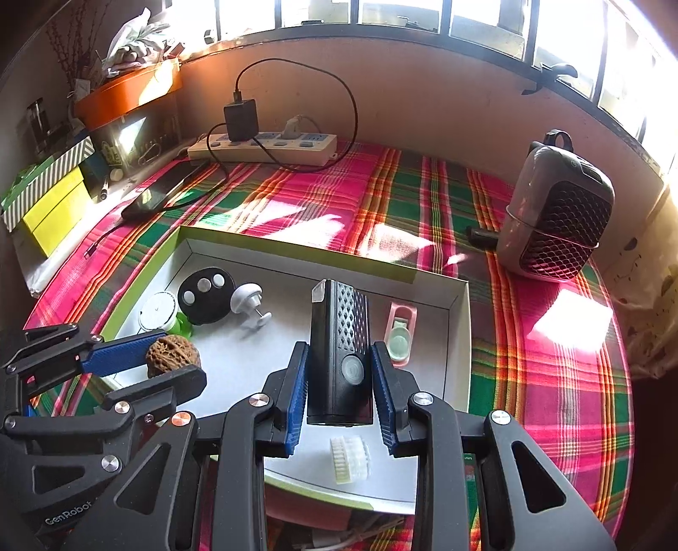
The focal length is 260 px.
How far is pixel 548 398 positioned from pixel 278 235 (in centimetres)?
28.1

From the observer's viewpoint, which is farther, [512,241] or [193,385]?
[512,241]

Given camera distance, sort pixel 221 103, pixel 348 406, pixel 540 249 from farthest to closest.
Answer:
pixel 221 103 → pixel 540 249 → pixel 348 406

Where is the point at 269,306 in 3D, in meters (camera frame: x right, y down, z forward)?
(-0.051, 0.017, 0.190)

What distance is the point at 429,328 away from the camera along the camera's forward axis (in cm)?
18.0

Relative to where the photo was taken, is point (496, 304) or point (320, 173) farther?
point (320, 173)

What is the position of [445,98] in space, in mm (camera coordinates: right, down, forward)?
(168, -287, 302)

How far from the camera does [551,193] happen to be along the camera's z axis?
0.144 meters

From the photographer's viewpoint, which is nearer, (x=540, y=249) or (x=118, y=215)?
(x=540, y=249)

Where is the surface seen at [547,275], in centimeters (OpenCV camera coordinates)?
(20.7, -0.9, 19.6)

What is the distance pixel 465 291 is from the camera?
0.533 feet

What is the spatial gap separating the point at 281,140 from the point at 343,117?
0.123m

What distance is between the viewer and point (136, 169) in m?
0.379

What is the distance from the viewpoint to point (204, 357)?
0.533 ft

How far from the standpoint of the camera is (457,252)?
0.236 meters

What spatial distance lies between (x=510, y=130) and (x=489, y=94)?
68mm

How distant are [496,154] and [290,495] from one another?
492 millimetres

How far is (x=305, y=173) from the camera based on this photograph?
0.324 m

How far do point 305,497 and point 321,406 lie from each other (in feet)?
0.194

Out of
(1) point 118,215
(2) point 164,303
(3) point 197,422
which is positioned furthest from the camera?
(1) point 118,215

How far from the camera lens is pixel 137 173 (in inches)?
14.94

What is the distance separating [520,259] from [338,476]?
223mm

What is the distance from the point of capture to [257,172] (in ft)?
1.071
